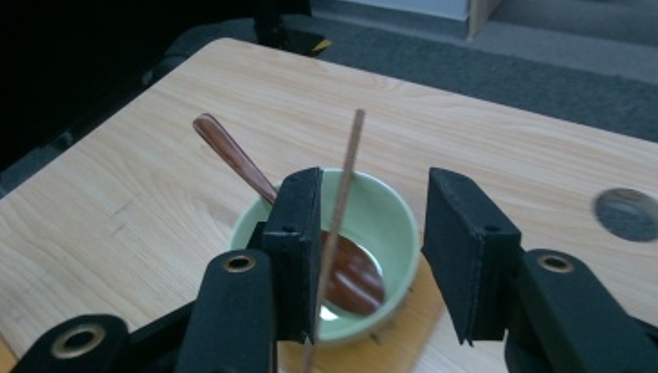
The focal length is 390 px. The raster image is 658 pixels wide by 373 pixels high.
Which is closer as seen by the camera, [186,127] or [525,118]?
[525,118]

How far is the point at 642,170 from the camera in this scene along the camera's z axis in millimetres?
310

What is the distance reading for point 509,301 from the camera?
0.071 m

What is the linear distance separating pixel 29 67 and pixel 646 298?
1.557 meters

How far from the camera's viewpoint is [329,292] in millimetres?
266

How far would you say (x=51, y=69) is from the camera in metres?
1.273

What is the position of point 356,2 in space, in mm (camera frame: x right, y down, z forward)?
(117, -786, 1642)

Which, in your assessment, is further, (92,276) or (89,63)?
(89,63)

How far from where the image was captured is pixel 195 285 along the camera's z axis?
1.061 ft

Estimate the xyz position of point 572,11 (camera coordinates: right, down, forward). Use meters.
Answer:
(0.931, -0.669, 1.436)

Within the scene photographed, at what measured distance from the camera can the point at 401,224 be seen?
256 mm

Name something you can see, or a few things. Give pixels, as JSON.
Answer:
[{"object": "chopstick", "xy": [338, 220]}]

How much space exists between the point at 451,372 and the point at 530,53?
139.4cm

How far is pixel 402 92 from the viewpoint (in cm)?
42.6

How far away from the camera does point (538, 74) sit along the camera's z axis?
1.265 metres

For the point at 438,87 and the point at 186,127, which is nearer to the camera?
the point at 186,127

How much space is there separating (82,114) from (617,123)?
5.755 feet

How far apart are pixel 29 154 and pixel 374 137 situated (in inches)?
55.79
